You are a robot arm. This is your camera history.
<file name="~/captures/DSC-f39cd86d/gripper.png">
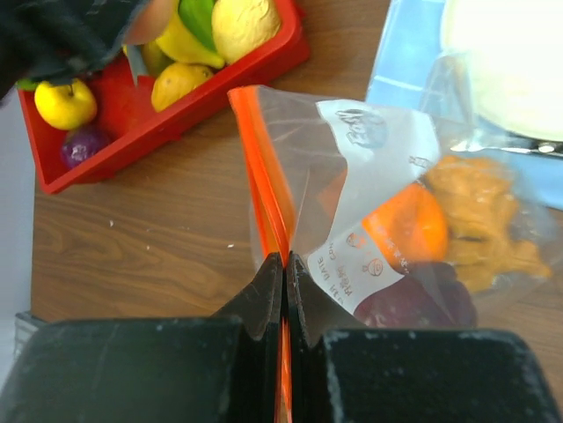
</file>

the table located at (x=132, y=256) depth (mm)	533
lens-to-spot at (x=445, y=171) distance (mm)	289
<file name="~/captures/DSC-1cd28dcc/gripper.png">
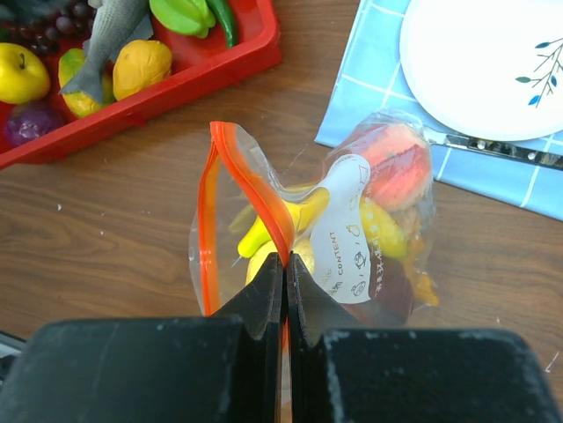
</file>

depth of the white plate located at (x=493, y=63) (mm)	343
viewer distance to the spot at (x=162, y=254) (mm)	467
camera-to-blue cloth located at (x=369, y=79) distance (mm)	382
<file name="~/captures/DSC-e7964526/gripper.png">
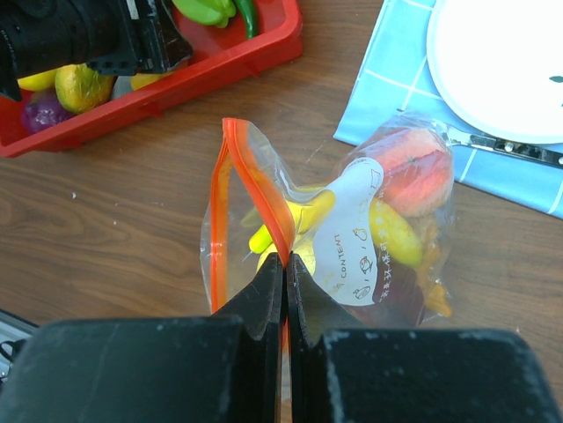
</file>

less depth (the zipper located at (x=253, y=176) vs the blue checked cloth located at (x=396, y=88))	zipper
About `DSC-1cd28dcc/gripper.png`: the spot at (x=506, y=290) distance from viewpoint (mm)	350
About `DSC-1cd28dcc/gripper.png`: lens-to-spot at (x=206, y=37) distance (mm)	435
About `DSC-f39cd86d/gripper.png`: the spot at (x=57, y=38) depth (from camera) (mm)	221
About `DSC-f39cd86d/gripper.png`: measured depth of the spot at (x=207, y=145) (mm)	457
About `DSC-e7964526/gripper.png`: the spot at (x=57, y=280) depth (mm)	530
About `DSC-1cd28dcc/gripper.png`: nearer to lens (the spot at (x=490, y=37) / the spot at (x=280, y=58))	spot at (x=490, y=37)
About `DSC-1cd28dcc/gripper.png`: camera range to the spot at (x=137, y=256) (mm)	478
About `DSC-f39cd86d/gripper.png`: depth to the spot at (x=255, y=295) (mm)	95
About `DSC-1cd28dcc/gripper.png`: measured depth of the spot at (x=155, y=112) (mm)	452
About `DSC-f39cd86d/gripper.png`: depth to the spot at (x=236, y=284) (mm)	448
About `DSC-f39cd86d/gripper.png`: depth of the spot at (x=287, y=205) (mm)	138
